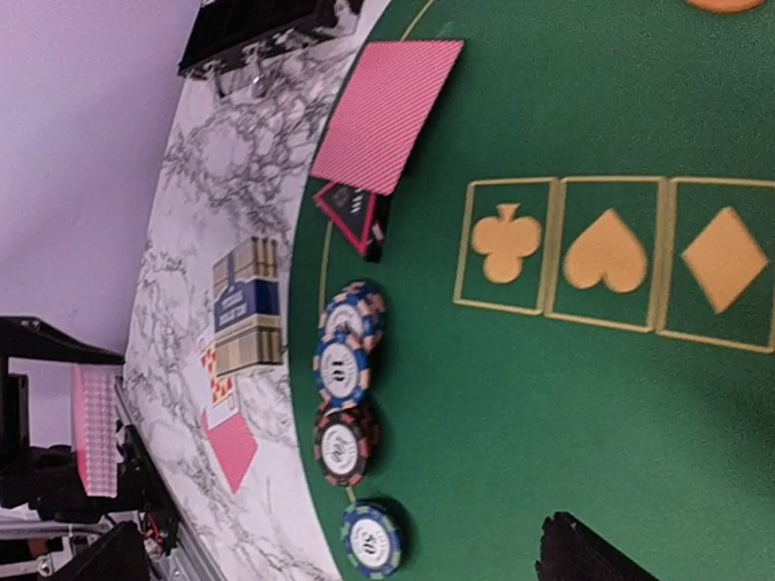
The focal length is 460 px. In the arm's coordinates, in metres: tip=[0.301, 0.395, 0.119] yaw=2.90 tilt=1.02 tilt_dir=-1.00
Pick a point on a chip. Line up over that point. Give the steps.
Chip: at (371, 533)
Spot straight below the gripper: (549, 479)
Offset right in the picture ≈ -0.089 m
Offset up in the picture ≈ -0.034 m
Picture right, in the arm's axes = (cos(yaw), sin(yaw)) = (cos(2.90), sin(2.90)) = (-0.971, 0.239)
Picture up, in the arm's axes = (-sin(yaw), cos(yaw)) = (-0.239, -0.971)
Move = offset right × picture right + offset up × picture up = -0.089 × (-0.971, 0.239) + (-0.034) × (-0.239, -0.971) = (0.095, 0.012) m
Target = tip + move = (0.301, 0.395) + (0.095, 0.012) = (0.396, 0.407) m
Length of the move = √(0.095² + 0.012²) = 0.096 m
Lined up already (within 0.02 m)? 0.096 ≥ 0.02, so no
